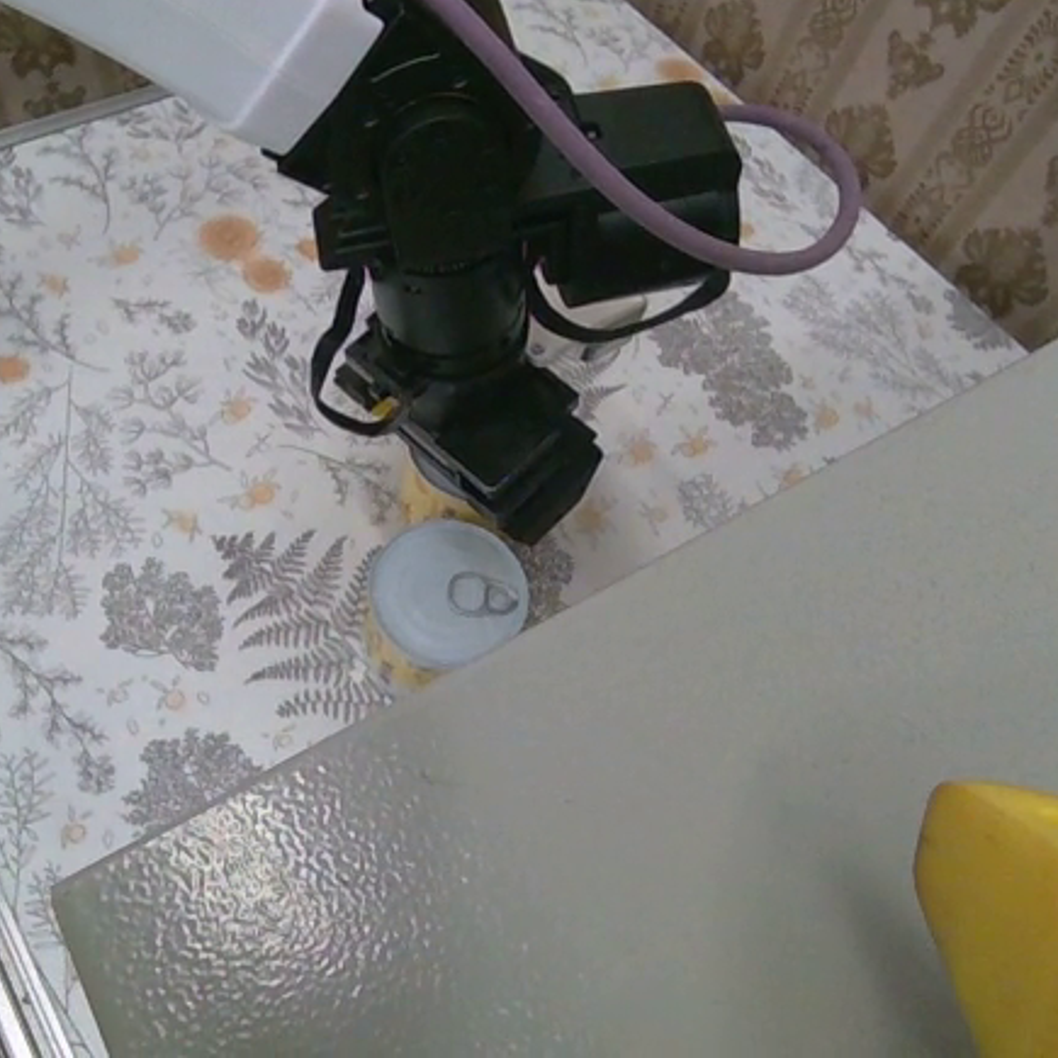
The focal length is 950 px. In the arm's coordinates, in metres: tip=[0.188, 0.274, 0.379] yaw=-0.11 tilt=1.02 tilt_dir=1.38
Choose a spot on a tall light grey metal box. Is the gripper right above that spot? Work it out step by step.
Tall light grey metal box: at (823, 618)
Where the gripper would land: (431, 867)
Gap right in the picture ≈ 0.054 m
Gap up in the picture ≈ 0.032 m
Picture right, in the arm's axes = (cos(yaw), sin(yaw)) = (cos(-0.11), sin(-0.11)) = (0.994, -0.110)
Picture up, in the arm's axes = (-sin(yaw), cos(yaw)) = (0.110, 0.994)
Move = gap right · picture right + gap up · picture up = 0.054 · (0.994, -0.110) + 0.032 · (0.110, 0.994) = (0.057, 0.026) m
New position = tip + move = (0.188, 0.274) + (0.057, 0.026) = (0.245, 0.300) m
Distance to move = √(0.057² + 0.026²) = 0.063 m
Lined up (within 0.02 m)? 0.063 ≥ 0.02, so no
